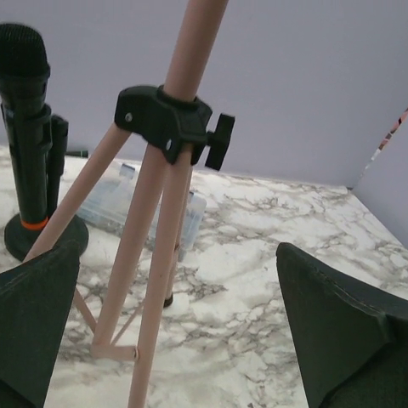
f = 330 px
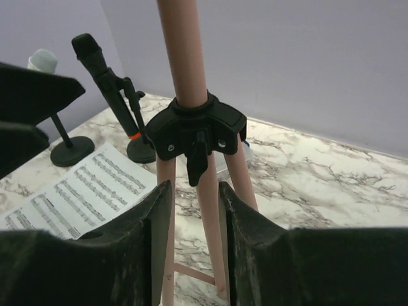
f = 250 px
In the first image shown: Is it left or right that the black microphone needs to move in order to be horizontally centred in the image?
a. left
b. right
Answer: b
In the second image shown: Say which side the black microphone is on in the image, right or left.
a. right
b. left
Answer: b
